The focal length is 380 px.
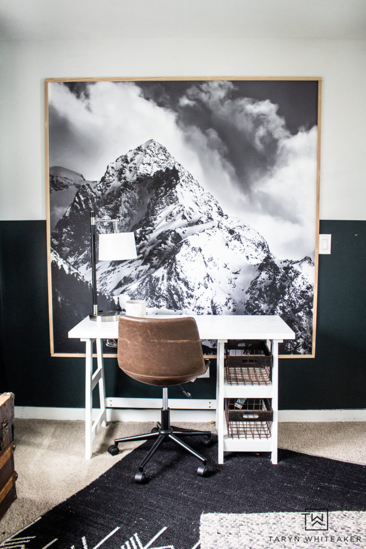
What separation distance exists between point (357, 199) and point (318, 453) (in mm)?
1650

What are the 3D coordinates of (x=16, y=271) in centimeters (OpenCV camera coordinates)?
(-117, -2, 266)

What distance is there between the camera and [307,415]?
2670mm

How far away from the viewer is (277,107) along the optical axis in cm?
250

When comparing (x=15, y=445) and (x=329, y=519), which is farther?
(x=15, y=445)

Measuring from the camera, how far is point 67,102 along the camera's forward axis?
2525mm

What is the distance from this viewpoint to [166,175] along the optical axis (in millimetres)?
2549

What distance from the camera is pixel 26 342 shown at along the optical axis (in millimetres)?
2695

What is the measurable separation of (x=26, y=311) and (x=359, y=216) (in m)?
2.40

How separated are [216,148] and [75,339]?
5.38 ft

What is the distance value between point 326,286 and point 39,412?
222cm

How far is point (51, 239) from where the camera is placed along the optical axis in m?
2.61

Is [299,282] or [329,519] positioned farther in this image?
[299,282]

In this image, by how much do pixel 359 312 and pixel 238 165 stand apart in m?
1.32

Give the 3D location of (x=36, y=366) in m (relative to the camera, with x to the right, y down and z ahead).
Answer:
(-1.05, 0.66, 2.70)

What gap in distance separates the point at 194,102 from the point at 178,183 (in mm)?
536

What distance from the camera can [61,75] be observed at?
2.52 meters

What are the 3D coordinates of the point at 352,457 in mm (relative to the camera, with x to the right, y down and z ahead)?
(1008, 1092, 2250)

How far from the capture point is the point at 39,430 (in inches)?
101

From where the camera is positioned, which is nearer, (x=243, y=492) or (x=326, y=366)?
(x=243, y=492)

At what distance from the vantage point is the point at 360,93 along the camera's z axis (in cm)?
249
